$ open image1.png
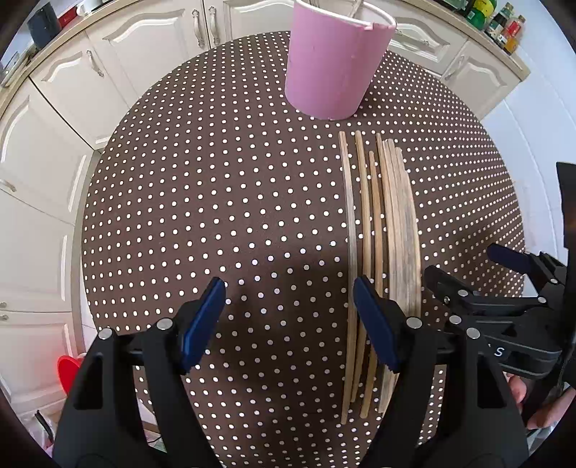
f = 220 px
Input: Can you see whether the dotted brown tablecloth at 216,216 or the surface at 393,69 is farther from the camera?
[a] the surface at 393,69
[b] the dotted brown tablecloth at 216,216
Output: a
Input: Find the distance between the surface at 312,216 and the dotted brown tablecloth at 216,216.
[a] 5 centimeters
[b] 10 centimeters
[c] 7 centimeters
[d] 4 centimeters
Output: c
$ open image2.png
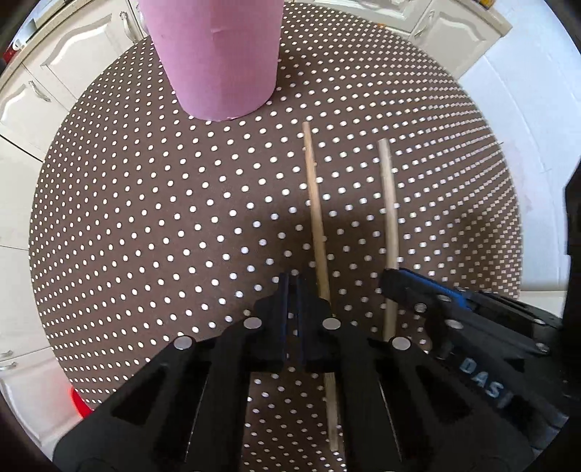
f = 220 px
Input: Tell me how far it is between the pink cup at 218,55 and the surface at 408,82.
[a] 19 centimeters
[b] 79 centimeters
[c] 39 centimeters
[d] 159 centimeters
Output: a
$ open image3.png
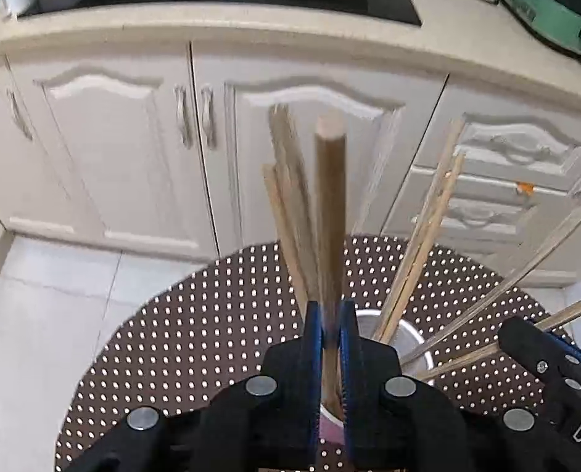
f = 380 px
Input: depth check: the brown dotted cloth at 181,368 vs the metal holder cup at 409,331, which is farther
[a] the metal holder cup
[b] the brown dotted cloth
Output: b
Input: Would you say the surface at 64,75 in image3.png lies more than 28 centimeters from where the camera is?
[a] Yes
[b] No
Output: a
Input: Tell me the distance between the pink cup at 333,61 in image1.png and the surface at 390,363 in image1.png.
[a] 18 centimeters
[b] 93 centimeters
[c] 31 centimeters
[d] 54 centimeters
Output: a
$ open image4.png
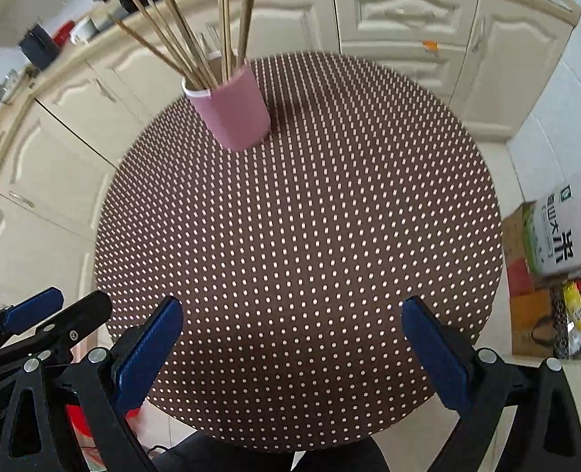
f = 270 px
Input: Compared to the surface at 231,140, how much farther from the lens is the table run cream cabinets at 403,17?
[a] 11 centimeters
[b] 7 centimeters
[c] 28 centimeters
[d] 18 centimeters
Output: d
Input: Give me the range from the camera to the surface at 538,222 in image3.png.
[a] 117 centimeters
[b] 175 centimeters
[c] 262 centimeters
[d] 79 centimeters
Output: d
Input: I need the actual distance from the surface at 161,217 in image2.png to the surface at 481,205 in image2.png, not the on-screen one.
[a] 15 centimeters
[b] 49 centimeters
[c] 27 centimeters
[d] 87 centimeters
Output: c
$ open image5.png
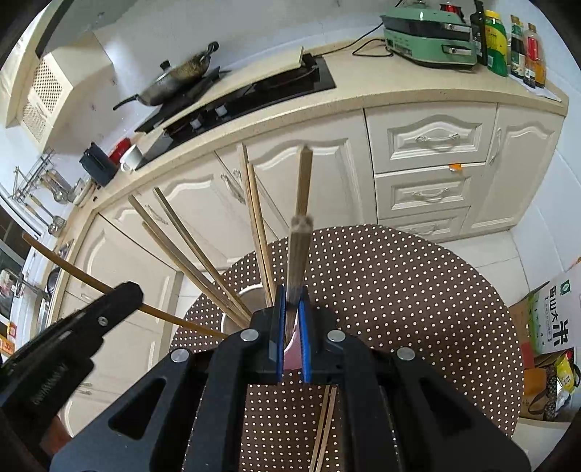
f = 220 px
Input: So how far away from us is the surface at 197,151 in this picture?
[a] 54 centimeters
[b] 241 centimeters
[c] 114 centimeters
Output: a
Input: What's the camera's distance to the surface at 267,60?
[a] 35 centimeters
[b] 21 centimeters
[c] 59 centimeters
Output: c
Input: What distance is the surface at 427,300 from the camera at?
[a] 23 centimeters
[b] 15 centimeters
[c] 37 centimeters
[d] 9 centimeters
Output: a
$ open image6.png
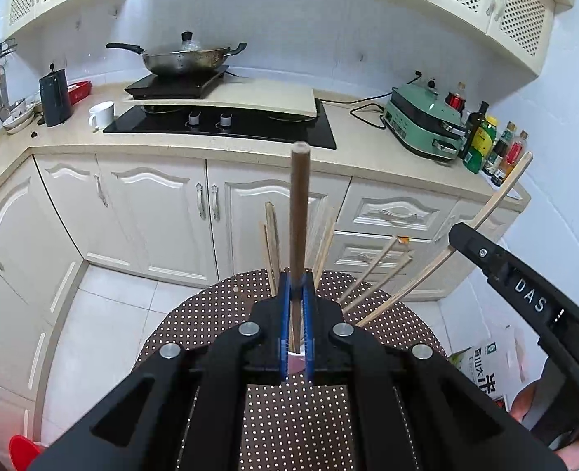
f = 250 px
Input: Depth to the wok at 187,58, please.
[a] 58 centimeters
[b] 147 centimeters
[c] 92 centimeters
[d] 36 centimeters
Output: a
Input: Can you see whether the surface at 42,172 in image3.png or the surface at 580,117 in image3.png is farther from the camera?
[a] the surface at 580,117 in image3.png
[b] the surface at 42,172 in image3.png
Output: b
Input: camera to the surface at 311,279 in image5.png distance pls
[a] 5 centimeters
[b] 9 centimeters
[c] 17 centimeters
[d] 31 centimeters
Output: d
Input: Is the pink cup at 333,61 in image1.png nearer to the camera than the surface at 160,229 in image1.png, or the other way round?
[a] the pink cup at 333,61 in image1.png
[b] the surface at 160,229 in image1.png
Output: a
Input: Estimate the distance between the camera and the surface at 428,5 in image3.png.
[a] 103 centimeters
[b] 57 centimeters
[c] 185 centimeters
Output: b
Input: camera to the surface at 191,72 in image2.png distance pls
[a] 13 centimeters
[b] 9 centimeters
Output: b
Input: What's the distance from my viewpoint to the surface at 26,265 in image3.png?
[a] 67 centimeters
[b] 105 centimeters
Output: b
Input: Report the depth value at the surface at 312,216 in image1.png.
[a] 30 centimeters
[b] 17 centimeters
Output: b
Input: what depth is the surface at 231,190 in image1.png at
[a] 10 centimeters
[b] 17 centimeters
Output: b
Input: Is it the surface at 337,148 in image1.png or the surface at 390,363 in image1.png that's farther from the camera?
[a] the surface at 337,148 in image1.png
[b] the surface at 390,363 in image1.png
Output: a
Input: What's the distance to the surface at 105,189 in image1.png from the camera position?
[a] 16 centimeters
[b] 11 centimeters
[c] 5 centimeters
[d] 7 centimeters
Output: a
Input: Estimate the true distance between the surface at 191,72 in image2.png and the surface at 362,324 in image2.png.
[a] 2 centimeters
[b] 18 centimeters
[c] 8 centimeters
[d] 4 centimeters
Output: b
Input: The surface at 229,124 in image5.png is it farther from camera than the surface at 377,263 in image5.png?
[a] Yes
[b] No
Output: a
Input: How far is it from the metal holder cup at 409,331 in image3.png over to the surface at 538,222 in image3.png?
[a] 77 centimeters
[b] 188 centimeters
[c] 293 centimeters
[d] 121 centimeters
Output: a
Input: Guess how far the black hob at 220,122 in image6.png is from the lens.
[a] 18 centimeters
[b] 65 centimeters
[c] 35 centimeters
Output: b
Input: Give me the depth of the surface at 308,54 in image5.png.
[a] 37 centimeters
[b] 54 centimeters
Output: b
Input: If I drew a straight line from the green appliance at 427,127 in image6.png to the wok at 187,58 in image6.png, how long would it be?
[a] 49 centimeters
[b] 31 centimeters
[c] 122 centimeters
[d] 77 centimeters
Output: d
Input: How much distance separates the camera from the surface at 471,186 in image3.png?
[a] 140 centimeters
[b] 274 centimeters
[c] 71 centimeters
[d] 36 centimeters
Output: c
